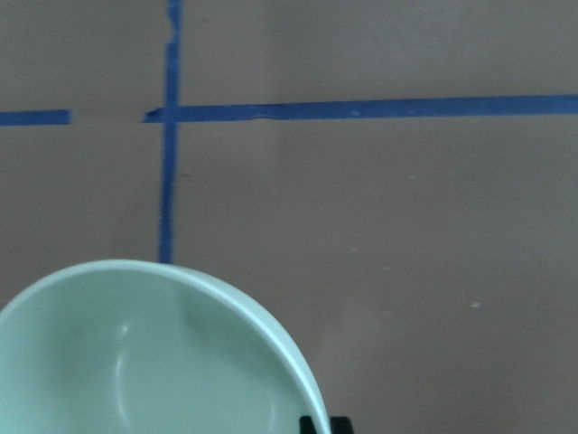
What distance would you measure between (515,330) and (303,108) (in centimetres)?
16.4

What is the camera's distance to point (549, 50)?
215mm

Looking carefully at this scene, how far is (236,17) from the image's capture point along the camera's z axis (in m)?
0.253

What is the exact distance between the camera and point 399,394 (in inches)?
8.70

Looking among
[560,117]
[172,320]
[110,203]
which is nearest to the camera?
[172,320]

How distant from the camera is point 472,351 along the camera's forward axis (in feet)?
0.708

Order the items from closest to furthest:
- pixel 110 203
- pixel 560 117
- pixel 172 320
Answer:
pixel 172 320 < pixel 560 117 < pixel 110 203

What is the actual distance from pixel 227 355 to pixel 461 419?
12.6cm

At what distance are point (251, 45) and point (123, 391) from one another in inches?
7.87

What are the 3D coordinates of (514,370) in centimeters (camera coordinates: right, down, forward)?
(11.4, 7.8, 21.1)

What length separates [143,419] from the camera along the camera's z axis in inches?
7.71

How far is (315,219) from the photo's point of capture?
237 mm

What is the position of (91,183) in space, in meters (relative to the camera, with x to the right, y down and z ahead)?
(-0.128, -0.020, 0.270)

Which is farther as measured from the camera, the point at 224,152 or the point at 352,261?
the point at 224,152

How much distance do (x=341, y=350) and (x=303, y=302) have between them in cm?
3.3

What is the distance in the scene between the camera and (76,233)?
271 millimetres

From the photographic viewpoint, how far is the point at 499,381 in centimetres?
21.3

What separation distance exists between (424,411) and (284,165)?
0.500 feet

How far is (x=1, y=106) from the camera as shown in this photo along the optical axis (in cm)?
28.7

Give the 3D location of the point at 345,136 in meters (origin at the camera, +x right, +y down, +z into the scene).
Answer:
(0.031, -0.044, 0.235)

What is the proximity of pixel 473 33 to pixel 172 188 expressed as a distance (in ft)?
0.629

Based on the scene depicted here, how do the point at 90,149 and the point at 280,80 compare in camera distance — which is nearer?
the point at 280,80
